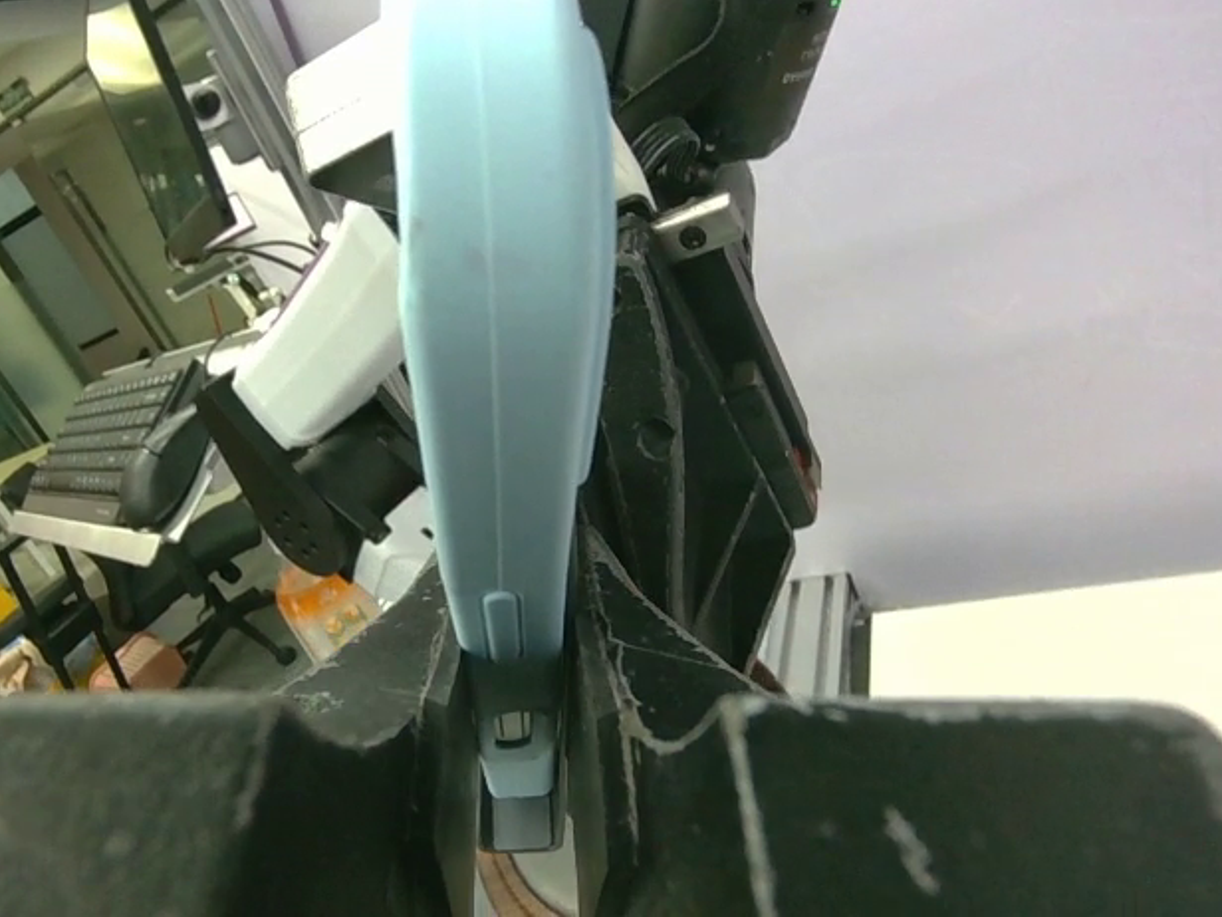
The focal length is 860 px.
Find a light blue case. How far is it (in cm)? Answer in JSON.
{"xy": [500, 133], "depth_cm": 6.3}
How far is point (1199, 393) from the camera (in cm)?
58.0
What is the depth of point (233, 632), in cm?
305.4
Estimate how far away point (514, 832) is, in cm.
12.8
